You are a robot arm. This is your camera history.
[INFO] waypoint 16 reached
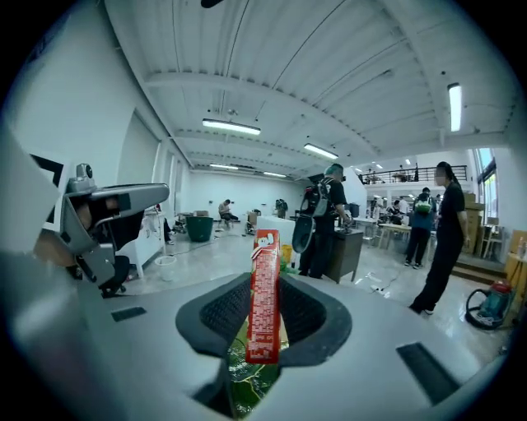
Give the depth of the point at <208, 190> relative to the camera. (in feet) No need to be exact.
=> Approximately 17 ft.
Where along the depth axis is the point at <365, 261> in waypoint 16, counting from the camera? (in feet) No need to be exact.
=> It's roughly 7 ft from the lens.
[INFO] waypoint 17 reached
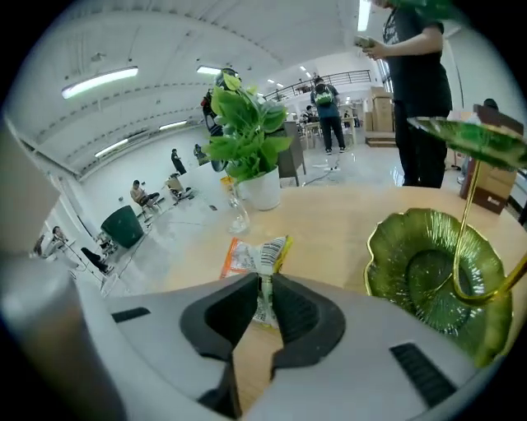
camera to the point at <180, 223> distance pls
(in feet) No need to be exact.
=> It's roughly 6 ft from the lens.
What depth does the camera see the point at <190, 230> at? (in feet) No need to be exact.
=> I'd say 5 ft.
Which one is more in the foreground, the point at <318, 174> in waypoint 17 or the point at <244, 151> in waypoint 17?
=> Closer: the point at <244, 151> in waypoint 17
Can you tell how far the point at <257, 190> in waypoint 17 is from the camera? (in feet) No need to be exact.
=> 1 ft.
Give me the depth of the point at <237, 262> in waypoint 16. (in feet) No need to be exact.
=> I'd say 7 ft.
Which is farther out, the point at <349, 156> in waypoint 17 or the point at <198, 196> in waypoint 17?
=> The point at <198, 196> in waypoint 17 is further.
